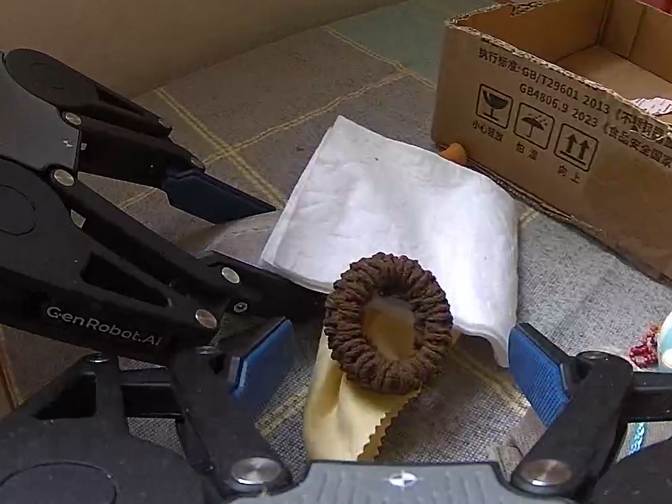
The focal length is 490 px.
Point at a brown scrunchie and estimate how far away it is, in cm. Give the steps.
Location: (387, 275)
Edges: (359, 384), (416, 262)
Span in pixels = √((416 − 359)² + (384 − 262)²) = 135 px
Actual span ≈ 3.8 cm
Depth = focal length × actual span / span in pixels = 490 × 3.8 / 135 = 13.8 cm
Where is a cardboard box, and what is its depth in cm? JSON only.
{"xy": [538, 84], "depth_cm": 22.1}
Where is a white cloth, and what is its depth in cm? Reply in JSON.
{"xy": [369, 195], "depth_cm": 20.3}
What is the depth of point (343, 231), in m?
0.189
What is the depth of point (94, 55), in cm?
28.8
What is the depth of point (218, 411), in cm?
7.1
